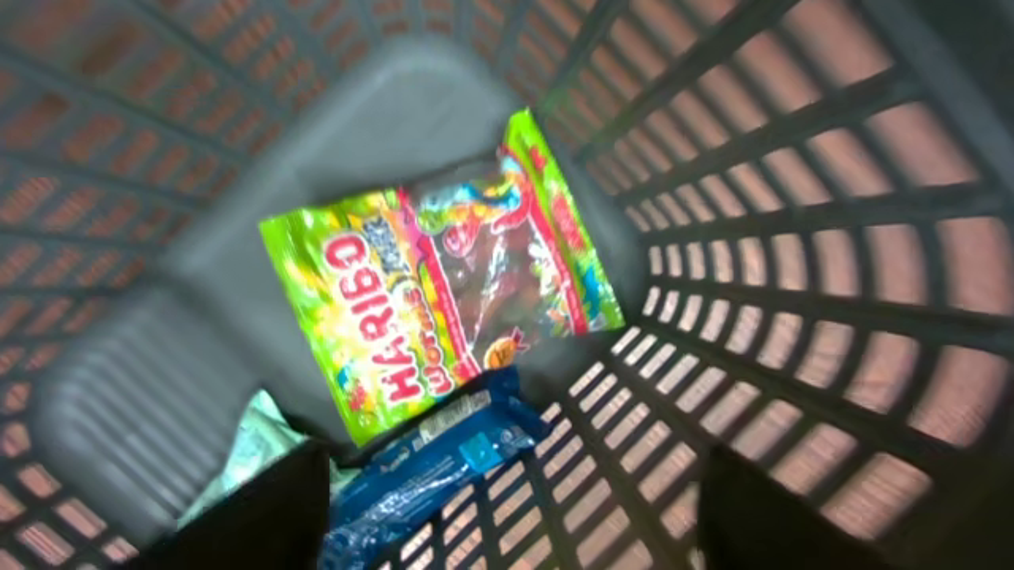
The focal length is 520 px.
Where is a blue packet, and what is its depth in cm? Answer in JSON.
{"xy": [428, 459], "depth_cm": 29.9}
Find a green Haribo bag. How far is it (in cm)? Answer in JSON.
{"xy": [436, 271], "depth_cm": 31.1}
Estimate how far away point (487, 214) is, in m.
0.315
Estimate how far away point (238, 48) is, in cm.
22.2
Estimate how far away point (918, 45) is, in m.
0.108
